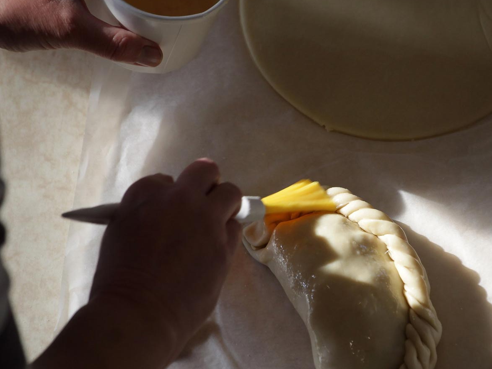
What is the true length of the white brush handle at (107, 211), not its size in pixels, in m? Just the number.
0.114
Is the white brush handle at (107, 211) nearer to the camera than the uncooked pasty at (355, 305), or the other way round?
white brush handle
